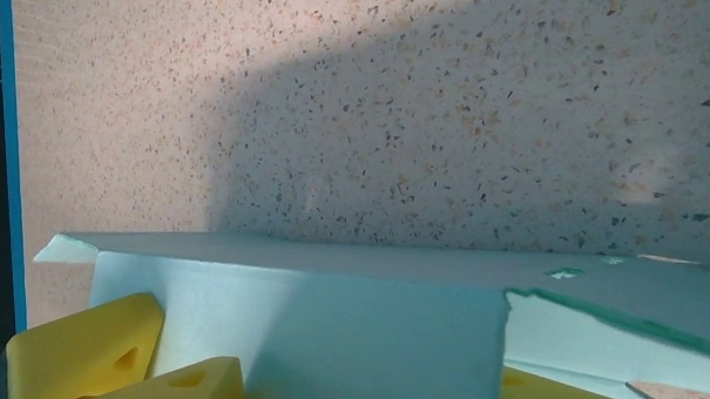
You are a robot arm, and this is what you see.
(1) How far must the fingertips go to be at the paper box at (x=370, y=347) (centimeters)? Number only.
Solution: 1.7
